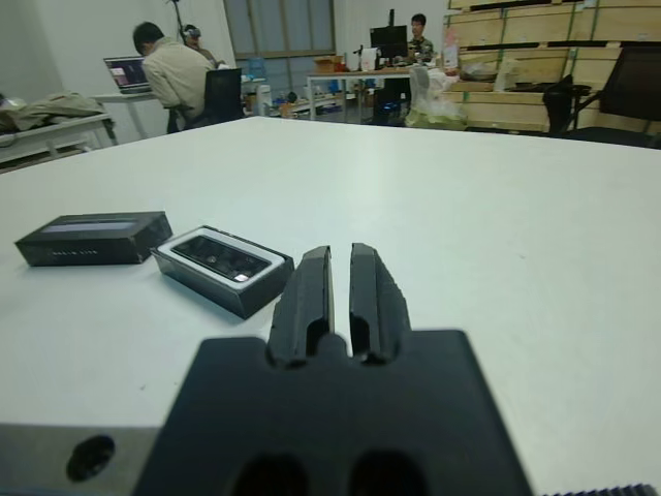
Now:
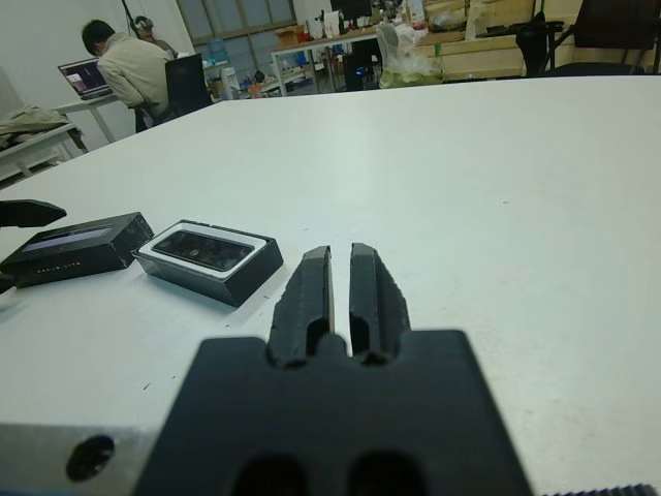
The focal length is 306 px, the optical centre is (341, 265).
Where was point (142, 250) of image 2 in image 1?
[160, 249]
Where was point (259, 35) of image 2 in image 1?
[298, 59]
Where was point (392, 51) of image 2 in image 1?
[422, 92]
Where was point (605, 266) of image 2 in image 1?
[616, 334]
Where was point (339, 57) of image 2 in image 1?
[370, 90]
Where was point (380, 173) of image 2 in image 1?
[400, 208]
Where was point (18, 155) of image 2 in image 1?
[48, 135]
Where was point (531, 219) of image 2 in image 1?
[546, 276]
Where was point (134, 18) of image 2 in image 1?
[184, 25]
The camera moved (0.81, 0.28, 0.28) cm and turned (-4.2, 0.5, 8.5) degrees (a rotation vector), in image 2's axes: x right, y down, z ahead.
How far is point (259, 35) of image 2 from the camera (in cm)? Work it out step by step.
Same point in image 1: (298, 59)
Lens distortion: small
Corrected for the turn = (298, 59) rotated by (4.2, -0.5, -8.5) degrees = (260, 34)
Parallax in x = 260 - 259 = 1 px, too small to triangulate
Depth ~ 418.0 cm
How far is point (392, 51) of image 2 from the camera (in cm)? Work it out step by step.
Same point in image 1: (422, 92)
Lens distortion: small
Corrected for the turn = (422, 92) rotated by (4.2, -0.5, -8.5) degrees = (394, 51)
Parallax in x = 394 - 392 = 2 px, too small to triangulate
Depth ~ 210.7 cm
